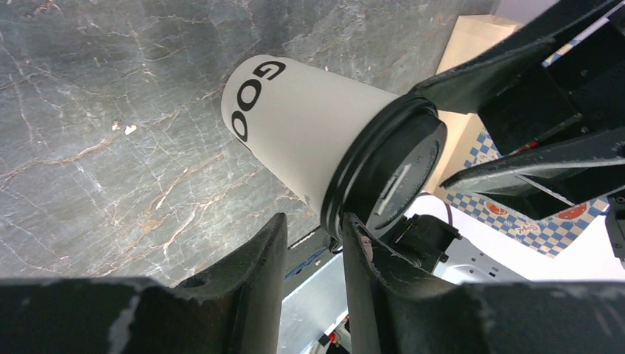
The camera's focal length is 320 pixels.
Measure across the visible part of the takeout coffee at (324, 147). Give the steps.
Actual size ≈ 7.1 cm
Endpoints: (308, 205), (345, 77)
Size in the image = √((345 − 308)² + (205 − 77)²) = 133 px
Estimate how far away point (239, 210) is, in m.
0.282
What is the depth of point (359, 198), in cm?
14.3
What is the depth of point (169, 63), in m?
0.165
